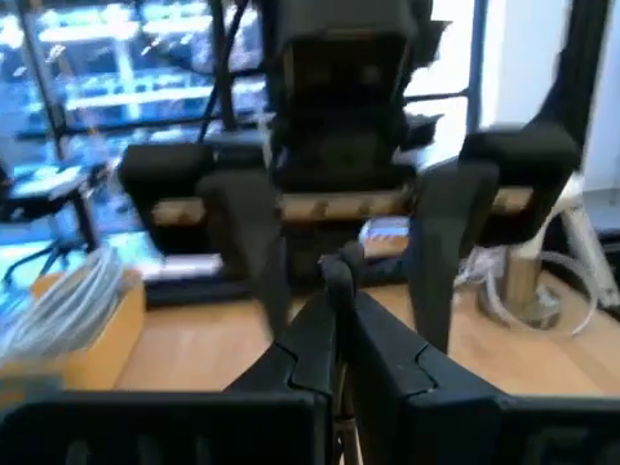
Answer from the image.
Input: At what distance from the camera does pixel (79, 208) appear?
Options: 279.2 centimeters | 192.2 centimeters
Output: 192.2 centimeters
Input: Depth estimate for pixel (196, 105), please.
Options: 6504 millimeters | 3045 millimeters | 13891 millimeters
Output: 3045 millimeters
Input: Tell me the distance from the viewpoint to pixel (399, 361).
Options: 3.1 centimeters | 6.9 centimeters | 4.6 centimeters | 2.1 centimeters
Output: 6.9 centimeters
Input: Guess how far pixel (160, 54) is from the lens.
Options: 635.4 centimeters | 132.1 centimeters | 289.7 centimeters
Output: 289.7 centimeters
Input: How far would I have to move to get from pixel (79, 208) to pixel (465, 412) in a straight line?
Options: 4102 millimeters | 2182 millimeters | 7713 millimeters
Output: 2182 millimeters
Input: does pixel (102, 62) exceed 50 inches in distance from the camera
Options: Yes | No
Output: Yes
